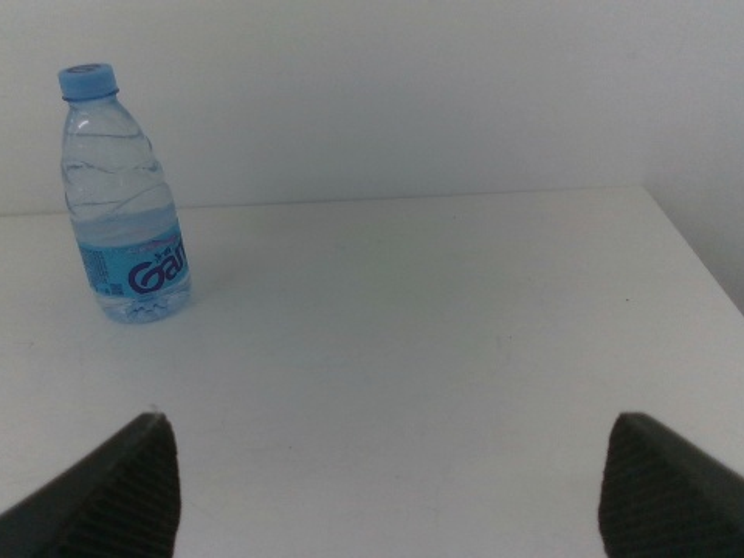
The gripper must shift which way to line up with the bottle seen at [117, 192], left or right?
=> left
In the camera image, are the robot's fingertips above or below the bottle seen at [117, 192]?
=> below
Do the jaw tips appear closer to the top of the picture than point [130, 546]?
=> yes
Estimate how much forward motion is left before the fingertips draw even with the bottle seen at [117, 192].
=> 33.0 cm
